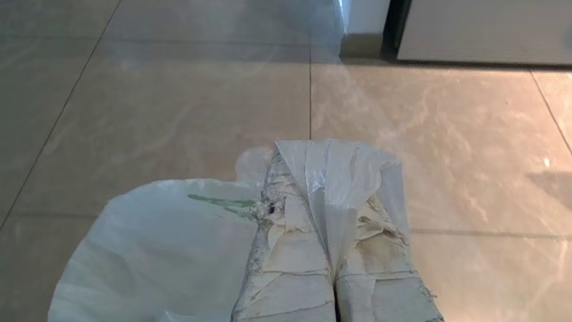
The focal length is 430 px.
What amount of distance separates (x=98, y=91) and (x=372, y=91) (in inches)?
28.20

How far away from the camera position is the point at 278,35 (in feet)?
4.317

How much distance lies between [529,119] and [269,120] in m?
0.658

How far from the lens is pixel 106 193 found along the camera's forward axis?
907 millimetres

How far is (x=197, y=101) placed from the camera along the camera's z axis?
110.6 cm

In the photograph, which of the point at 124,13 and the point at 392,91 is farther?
the point at 124,13

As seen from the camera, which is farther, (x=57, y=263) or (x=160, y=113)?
(x=160, y=113)

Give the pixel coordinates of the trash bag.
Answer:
[153,259]

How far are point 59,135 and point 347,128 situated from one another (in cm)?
68.5

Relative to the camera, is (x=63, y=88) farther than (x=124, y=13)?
No

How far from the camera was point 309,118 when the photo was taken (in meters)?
1.076

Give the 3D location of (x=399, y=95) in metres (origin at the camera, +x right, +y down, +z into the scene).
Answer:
(0.294, -0.170, 1.144)

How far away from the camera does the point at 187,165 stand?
0.963 metres

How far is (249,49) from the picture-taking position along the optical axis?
1.264m

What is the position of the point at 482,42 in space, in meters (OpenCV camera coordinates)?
(0.522, -0.316, 1.169)

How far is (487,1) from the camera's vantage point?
3.558 feet

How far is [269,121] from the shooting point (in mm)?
1064

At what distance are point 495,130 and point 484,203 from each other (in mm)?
241
